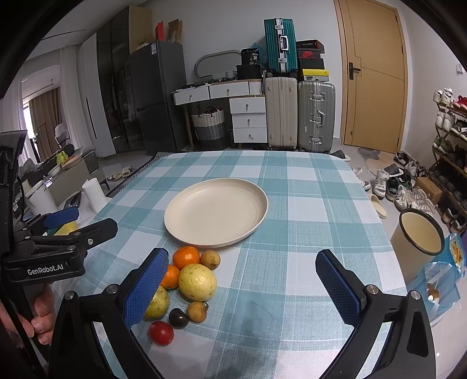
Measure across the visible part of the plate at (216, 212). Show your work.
Physical size ~ 20.7 cm
Edge pixels: (164, 223), (268, 202)
Apparent size = sqrt((268 - 164)**2 + (223 - 202)**2) = 106 px
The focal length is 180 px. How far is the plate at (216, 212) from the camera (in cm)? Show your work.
Depth = focal length * physical size / apparent size = 180 * 20.7 / 106 = 35.2 cm
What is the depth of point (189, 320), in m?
0.190
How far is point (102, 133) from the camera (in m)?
2.360
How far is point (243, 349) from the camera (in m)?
0.169
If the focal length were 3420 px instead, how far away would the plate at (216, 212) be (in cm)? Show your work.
Depth = focal length * physical size / apparent size = 3420 * 20.7 / 106 = 667.9 cm
